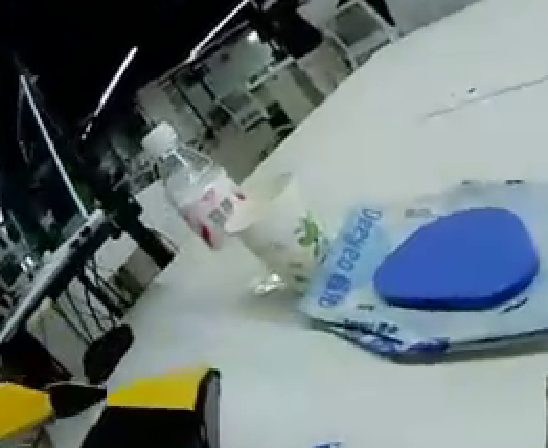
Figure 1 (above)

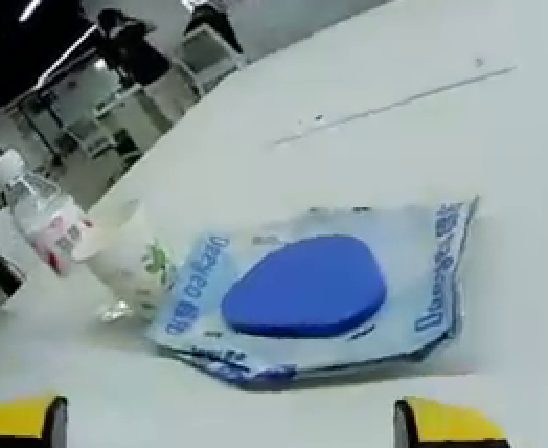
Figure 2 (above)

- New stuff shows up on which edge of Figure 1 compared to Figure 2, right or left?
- left
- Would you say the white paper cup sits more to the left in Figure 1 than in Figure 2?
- no
